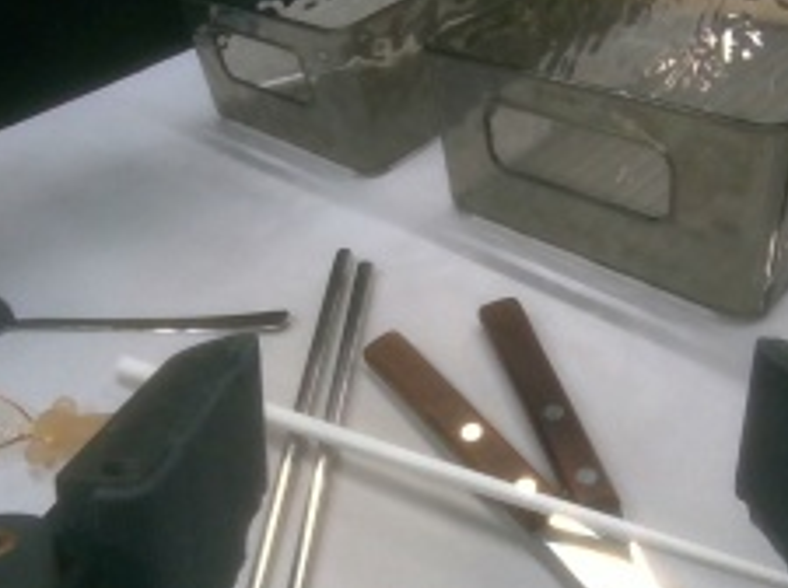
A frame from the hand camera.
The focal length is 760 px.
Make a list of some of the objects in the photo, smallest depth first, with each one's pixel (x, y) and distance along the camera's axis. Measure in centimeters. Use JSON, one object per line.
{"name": "wooden handle knife", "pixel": [394, 358], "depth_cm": 26.7}
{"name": "wooden handle knife", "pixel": [509, 330], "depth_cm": 26.8}

